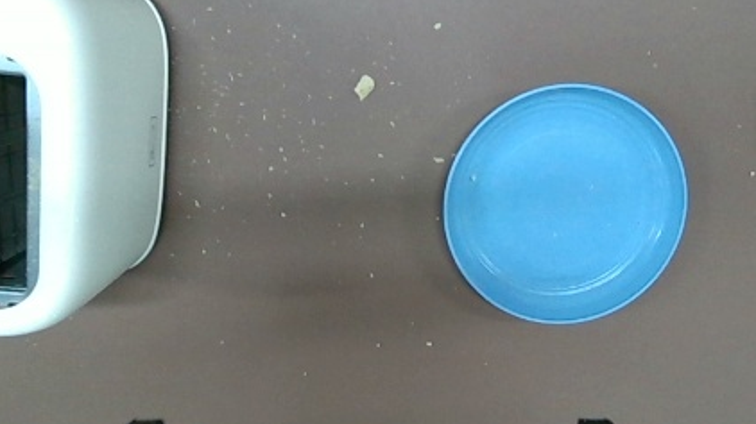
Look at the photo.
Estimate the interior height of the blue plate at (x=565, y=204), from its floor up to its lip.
~16 millimetres
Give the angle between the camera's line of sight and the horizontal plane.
~76°
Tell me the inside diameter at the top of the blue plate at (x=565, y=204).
~186 millimetres
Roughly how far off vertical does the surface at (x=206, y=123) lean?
~90°
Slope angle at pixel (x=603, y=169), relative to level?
~3°
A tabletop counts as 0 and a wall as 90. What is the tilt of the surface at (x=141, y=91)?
~90°
